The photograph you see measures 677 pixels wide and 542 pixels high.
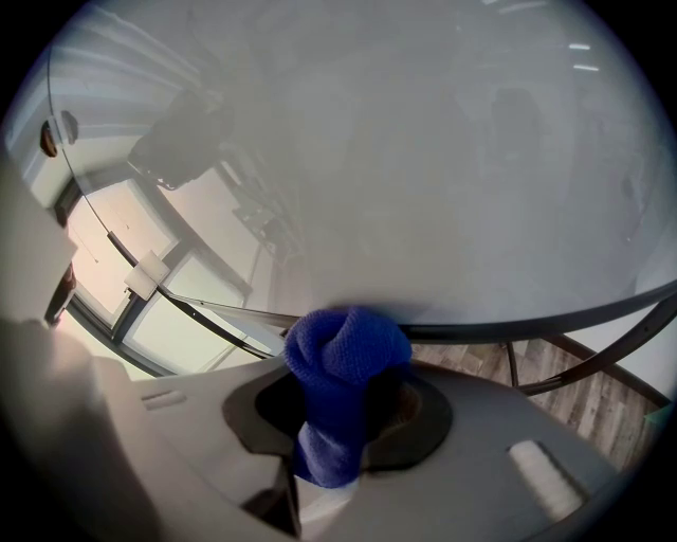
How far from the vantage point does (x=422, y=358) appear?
709 millimetres

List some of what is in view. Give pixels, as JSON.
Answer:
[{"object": "blue cloth", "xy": [343, 355]}]
